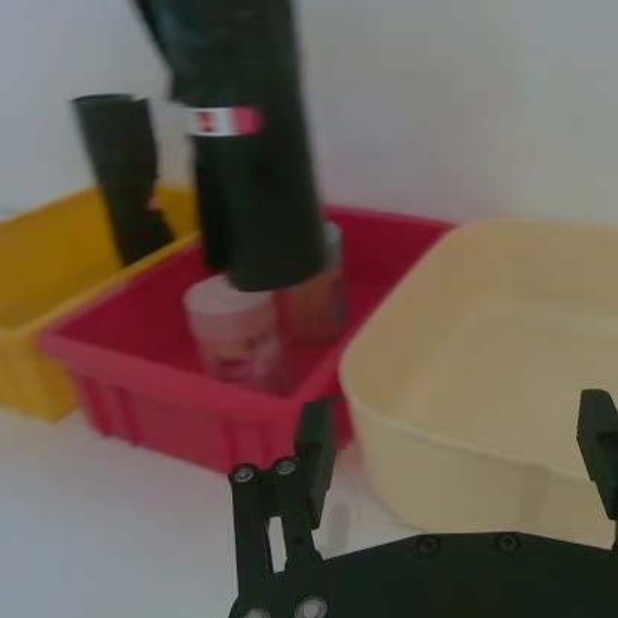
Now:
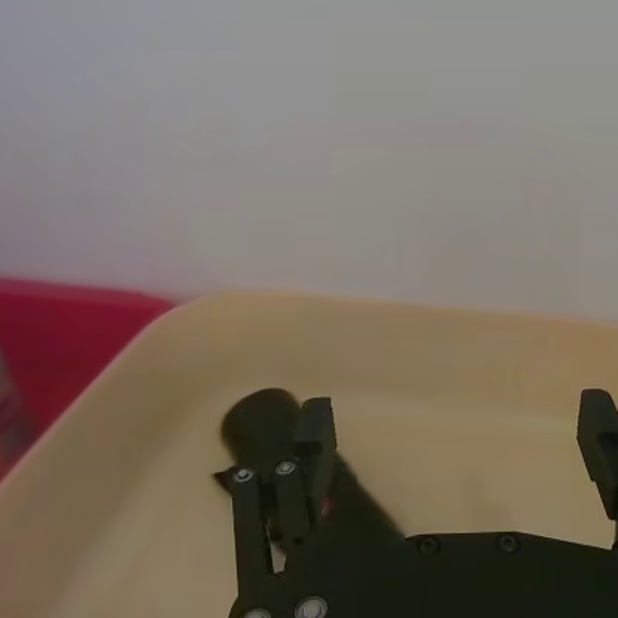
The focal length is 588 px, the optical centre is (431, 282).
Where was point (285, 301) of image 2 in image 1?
[534, 234]
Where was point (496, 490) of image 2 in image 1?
out of view
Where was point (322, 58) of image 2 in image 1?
[601, 35]
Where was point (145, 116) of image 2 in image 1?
[445, 83]
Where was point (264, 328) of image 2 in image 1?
[511, 258]
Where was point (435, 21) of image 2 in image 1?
out of view
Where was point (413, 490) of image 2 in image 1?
out of view
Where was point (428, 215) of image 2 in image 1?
out of view
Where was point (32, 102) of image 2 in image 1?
[359, 73]
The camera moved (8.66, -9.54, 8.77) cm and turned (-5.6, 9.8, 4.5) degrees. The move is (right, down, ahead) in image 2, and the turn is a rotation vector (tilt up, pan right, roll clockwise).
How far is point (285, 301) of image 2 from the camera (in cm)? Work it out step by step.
Same point in image 1: (534, 234)
Lens distortion: small
Without the rotation = (534, 234) rotated by (5.6, -9.8, -4.5) degrees = (427, 173)
Disparity in x = 427 − 285 = 142 px
Pixels from centre = 427 − 431 = -4 px
Depth = (focal length × move right − pixels from centre × move ahead) ÷ disparity = (588 × 8.66 − (-4) × 8.77) ÷ 142 = (5092.08 − (-35.08)) ÷ 142 = 5127.16 ÷ 142 = 36.1 cm
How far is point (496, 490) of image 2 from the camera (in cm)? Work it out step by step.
Same point in image 1: out of view, so can't triangulate
Estimated depth ≈ 32.6 cm
